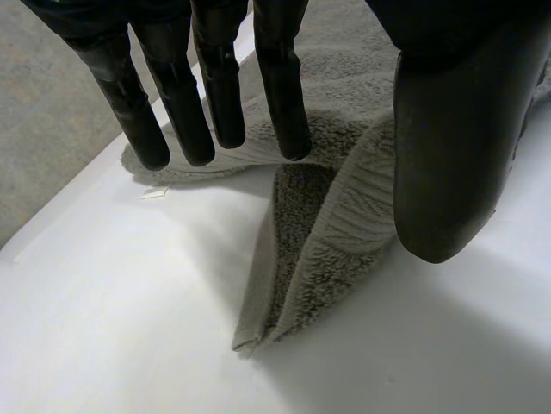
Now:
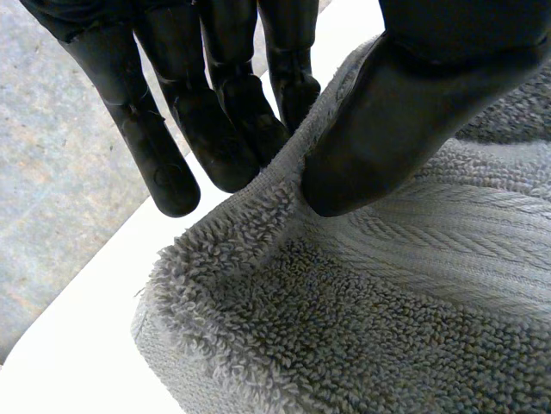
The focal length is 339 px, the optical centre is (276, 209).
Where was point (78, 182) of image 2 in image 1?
[63, 105]
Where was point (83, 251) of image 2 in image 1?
[67, 169]
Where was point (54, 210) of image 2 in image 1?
[41, 128]
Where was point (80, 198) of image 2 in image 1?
[64, 120]
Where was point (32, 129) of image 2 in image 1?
[19, 49]
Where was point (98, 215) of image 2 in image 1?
[81, 137]
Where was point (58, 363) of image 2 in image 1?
[37, 249]
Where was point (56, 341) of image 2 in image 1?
[37, 236]
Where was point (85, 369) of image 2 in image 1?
[55, 249]
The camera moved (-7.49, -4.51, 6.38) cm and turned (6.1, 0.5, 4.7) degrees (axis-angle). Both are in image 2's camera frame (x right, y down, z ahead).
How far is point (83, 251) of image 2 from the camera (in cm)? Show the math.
In image 1: (67, 169)
Lens distortion: small
With the camera's turn undone = (67, 169) rotated by (-6.1, -0.5, -4.7) degrees = (63, 222)
Disparity in y = 222 − 251 = -29 px
Pixels from centre = 222 − 209 = 13 px
Depth = (focal length × move down − pixels from centre × move ahead) ÷ disparity = (339 × (-4.51) − 13 × 6.38) ÷ (-29) = (-1528.89 − 82.94) ÷ (-29) = -1611.83 ÷ (-29) = 55.6 cm
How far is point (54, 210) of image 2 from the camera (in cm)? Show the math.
In image 1: (41, 128)
Lens distortion: small
With the camera's turn undone = (41, 128) rotated by (-6.1, -0.5, -4.7) degrees = (36, 184)
Disparity in y = 184 − 210 = -26 px
Pixels from centre = 184 − 209 = -25 px
Depth = (focal length × move down − pixels from centre × move ahead) ÷ disparity = (339 × (-4.51) − (-25) × 6.38) ÷ (-26) = (-1528.89 − (-159.5)) ÷ (-26) = -1369.39 ÷ (-26) = 52.7 cm
